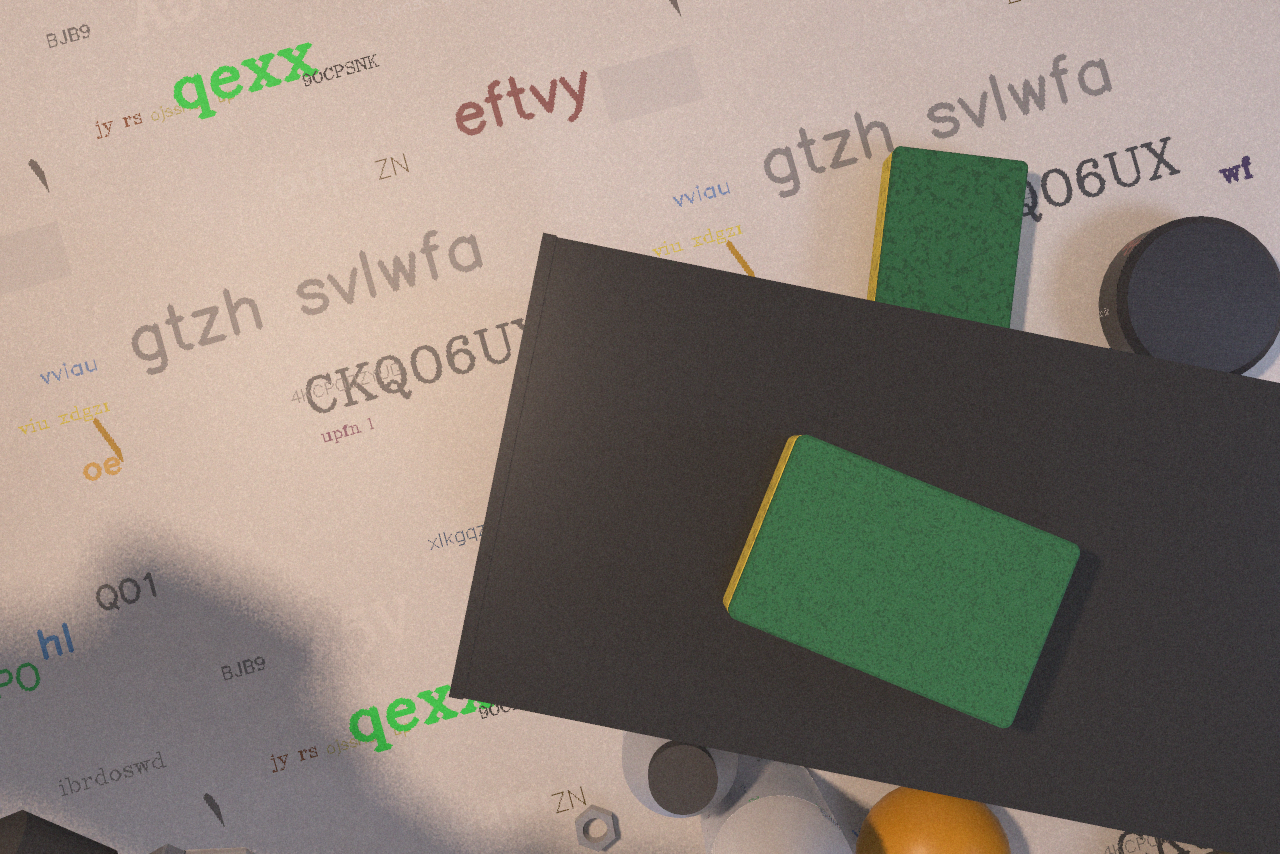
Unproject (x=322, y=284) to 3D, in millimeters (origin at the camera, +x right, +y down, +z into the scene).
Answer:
(-166, -75, 721)

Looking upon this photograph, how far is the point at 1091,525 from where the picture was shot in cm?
49.6

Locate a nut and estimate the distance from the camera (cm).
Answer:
(588, 839), 70.9 cm

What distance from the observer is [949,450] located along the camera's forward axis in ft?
1.627

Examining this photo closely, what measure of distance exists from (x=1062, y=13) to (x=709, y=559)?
40.3 centimetres

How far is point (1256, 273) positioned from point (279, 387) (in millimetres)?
501

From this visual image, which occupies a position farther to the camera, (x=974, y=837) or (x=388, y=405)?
(x=388, y=405)

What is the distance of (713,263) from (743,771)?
0.259 meters

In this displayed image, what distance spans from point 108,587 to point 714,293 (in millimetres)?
399

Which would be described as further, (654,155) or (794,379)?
(654,155)

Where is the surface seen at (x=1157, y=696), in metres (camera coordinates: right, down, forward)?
(0.186, 0.097, 0.495)

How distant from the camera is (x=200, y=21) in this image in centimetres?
72.3

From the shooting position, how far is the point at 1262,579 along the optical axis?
0.496 metres

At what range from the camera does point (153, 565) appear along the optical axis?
71.8cm

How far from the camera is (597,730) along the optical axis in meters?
0.718

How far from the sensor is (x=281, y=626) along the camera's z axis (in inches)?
28.26

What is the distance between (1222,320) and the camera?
68.8 centimetres

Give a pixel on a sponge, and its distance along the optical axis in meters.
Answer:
(948, 234), 0.689 meters

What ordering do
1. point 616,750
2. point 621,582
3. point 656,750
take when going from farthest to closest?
point 616,750 > point 656,750 > point 621,582
